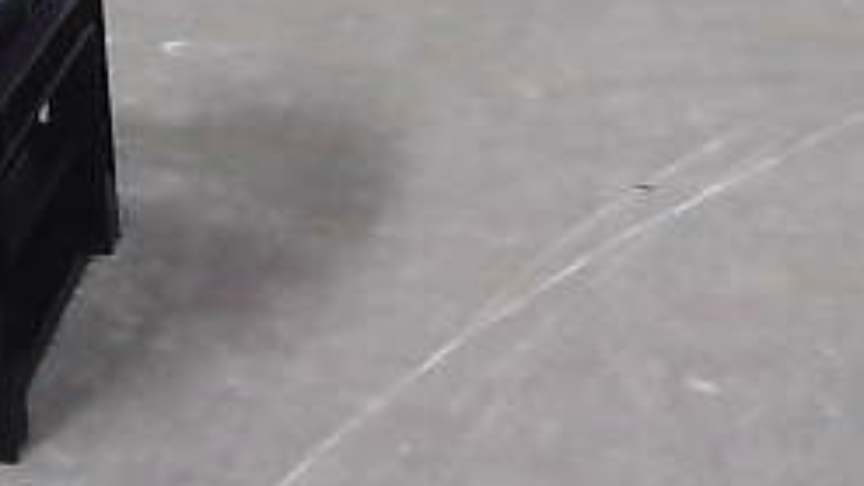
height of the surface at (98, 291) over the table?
0.000m.
